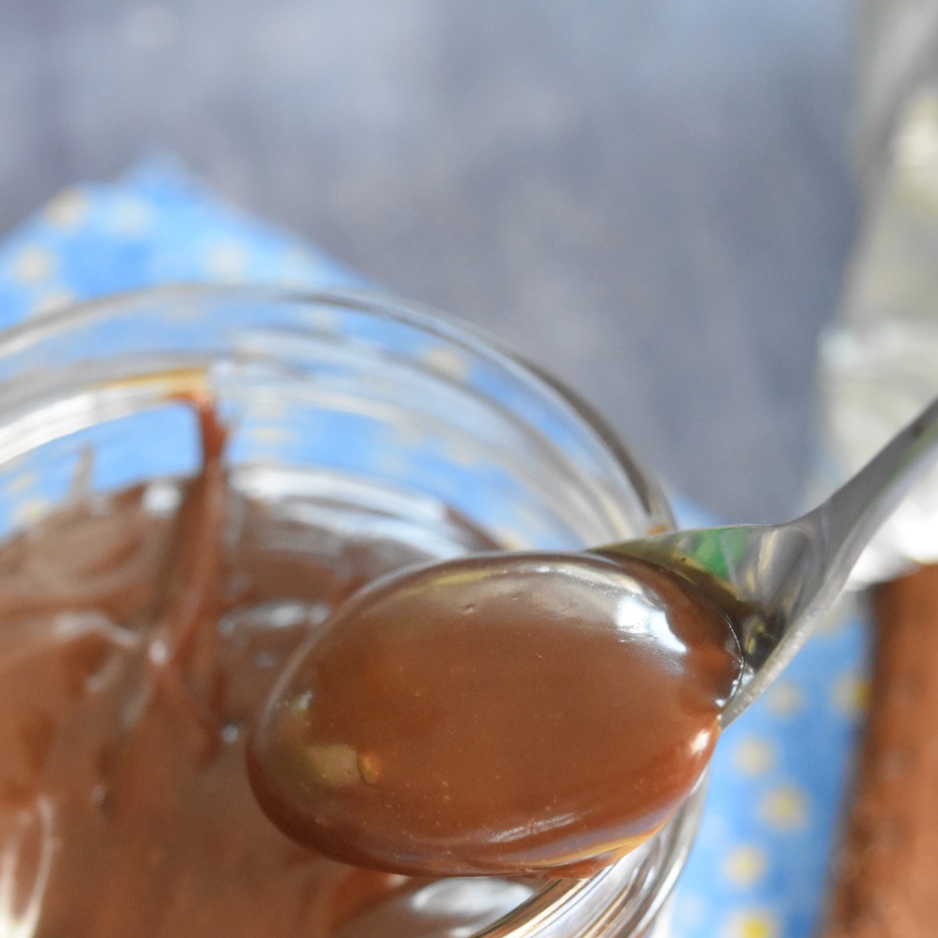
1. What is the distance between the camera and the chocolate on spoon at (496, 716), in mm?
About 248 mm from the camera.
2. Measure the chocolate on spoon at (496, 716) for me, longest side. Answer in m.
around 0.045 m
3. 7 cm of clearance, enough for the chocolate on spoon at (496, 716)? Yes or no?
Yes.
